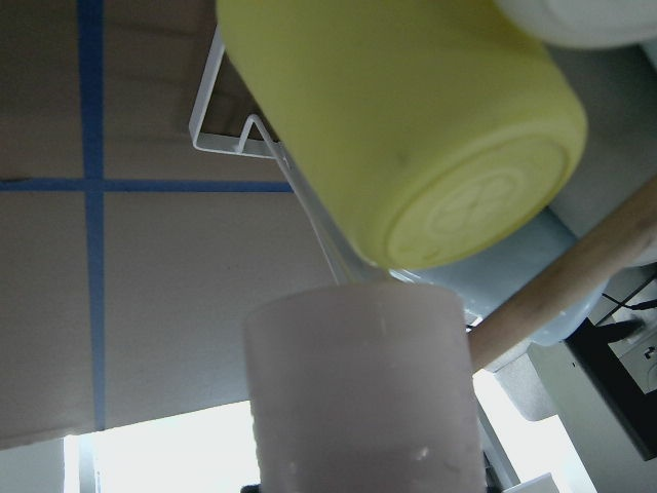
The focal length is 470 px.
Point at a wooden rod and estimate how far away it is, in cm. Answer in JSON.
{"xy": [559, 299], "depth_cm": 14.1}
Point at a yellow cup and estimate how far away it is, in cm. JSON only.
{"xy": [401, 135], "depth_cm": 8.8}
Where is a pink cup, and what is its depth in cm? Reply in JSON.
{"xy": [359, 402], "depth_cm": 10.5}
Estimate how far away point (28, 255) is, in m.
0.294
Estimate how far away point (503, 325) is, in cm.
15.6
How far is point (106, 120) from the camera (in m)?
0.240
